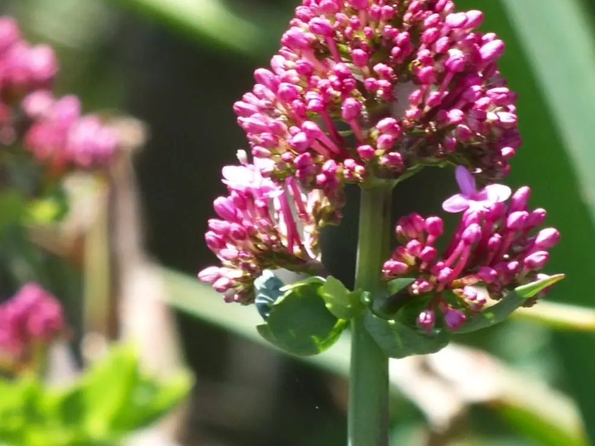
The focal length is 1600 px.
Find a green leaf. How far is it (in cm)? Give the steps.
Position in the image: (507, 305)
Opposite edges: (455, 333), (563, 275)
Apparent size = √((563 - 455)² + (333 - 275)²) = 123 px
Actual size ≈ 1.7 cm
Distance = focal length × actual size / apparent size = 1600 × 1.7 / 123 = 22.1 cm
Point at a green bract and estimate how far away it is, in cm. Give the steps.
Position in the image: (302, 319)
Opposite edges: (268, 341), (348, 290)
Apparent size = √((348 - 268)² + (341 - 290)²) = 95 px
Actual size ≈ 1.3 cm
Distance = focal length × actual size / apparent size = 1600 × 1.3 / 95 = 21.9 cm
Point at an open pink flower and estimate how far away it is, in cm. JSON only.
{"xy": [473, 194], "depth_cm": 22.3}
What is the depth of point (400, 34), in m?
0.222
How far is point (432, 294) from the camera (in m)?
0.220
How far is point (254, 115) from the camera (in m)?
0.226
